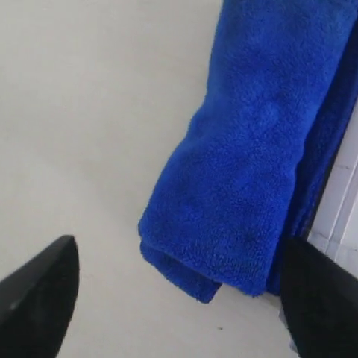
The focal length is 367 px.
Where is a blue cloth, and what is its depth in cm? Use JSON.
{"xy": [259, 142], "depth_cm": 16.1}
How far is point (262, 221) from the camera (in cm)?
16.3
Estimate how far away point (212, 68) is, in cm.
18.0
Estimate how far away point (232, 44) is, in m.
0.169
